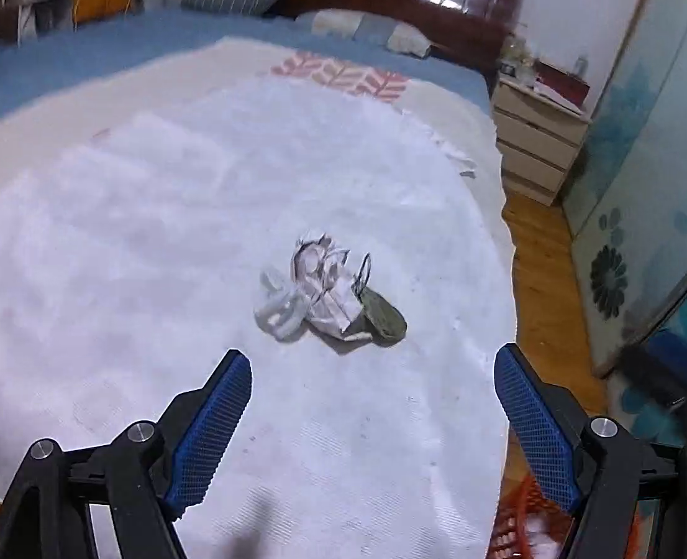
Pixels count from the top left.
Compute the depth of point (x=426, y=226) in camera coordinates. Measure in millimeters. Reply in plain English.
384 millimeters, roughly.
For this image, determine the depth of point (x=492, y=230). Measure in millimeters. Reply in plain English.
Depth: 454 millimeters.
Which is more close to camera, point (x=387, y=458) or point (x=676, y=378)? Reply in plain English.
Point (x=676, y=378) is nearer.
Is point (x=69, y=240) less than 500 millimeters away from where the picture was taken? Reply YES or NO.
YES
